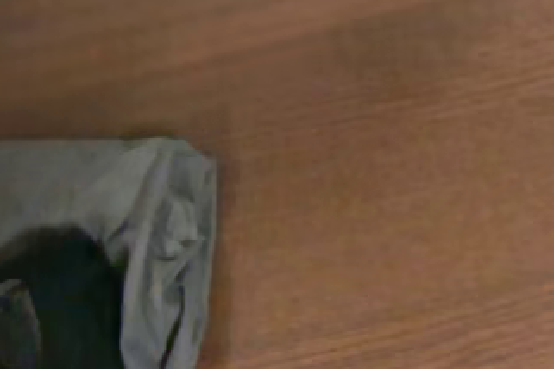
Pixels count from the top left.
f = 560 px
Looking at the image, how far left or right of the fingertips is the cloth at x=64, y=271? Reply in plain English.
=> From here, 16.4 cm left.
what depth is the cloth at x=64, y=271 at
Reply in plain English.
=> Its depth is about 36.8 cm.
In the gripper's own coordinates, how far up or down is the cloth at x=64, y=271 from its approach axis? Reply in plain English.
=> Shift 18.6 cm down.
